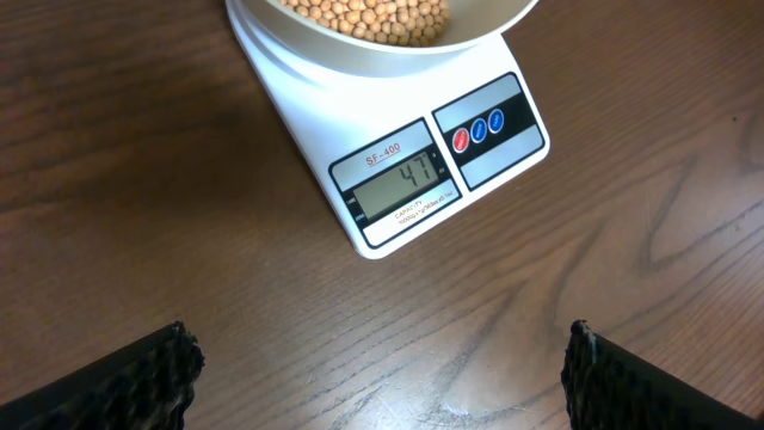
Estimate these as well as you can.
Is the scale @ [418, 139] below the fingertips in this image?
No
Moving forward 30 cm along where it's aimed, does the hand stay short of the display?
No
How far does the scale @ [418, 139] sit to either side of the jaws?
2.0 cm to the right
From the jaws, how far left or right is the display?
1.7 cm to the right
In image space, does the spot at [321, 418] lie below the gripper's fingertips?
Yes
